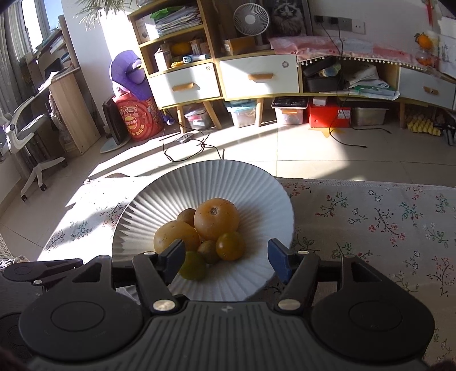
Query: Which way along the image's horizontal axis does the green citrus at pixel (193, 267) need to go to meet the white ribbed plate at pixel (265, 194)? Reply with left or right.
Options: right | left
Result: right
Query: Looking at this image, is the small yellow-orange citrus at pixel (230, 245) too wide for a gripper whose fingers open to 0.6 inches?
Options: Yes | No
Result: Yes
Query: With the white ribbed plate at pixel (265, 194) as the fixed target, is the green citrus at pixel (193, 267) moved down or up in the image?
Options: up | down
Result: up
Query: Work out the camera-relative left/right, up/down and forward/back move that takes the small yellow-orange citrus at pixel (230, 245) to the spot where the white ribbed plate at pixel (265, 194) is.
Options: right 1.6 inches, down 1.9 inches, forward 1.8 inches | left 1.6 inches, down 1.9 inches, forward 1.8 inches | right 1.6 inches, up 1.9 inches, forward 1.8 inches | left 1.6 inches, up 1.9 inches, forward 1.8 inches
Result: right 1.6 inches, up 1.9 inches, forward 1.8 inches
